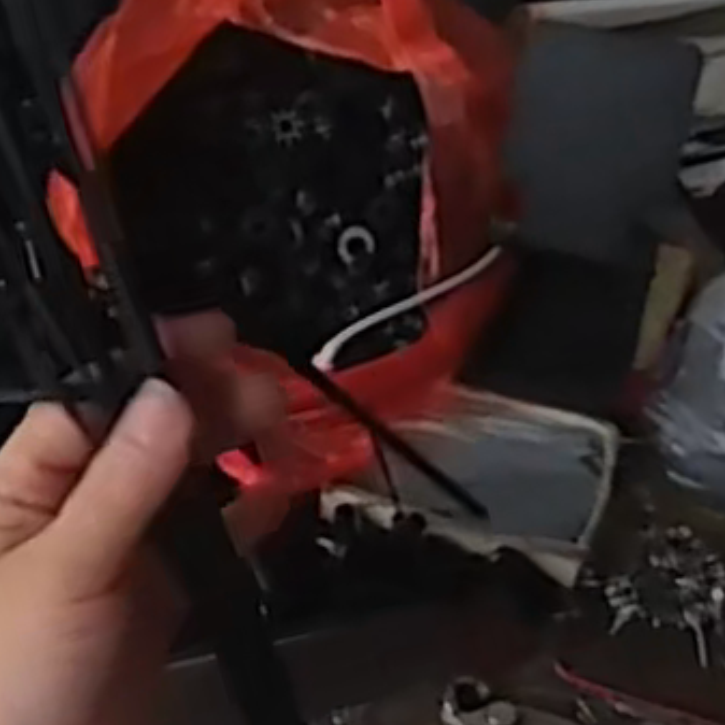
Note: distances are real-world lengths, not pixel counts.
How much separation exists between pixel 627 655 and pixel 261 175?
300mm

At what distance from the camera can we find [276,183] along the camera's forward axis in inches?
27.33

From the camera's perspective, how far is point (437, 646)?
595 mm

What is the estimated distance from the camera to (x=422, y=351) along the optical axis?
635 millimetres

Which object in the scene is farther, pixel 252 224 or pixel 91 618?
pixel 252 224

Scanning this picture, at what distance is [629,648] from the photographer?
1.975ft

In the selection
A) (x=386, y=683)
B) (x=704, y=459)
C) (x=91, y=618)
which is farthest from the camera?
(x=704, y=459)

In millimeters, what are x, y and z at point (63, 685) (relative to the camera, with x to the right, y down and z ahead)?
(-73, 78, 318)

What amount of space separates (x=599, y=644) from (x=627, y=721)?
0.039 m

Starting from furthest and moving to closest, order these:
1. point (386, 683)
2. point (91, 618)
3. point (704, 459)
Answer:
point (704, 459), point (386, 683), point (91, 618)

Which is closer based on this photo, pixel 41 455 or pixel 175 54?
pixel 41 455

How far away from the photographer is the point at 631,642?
0.604 metres

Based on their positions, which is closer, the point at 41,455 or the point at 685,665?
the point at 41,455

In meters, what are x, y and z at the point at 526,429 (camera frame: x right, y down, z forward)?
(0.079, 0.033, 0.658)

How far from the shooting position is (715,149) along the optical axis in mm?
838

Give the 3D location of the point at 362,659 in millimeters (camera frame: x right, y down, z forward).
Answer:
(0, 133, 592)

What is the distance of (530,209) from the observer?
2.150 feet

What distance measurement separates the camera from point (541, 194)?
0.651m

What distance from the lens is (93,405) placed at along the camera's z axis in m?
0.340

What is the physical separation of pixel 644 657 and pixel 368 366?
18.4 centimetres

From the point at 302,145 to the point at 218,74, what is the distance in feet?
0.195

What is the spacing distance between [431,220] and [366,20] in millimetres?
104

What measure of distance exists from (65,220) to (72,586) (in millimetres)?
343
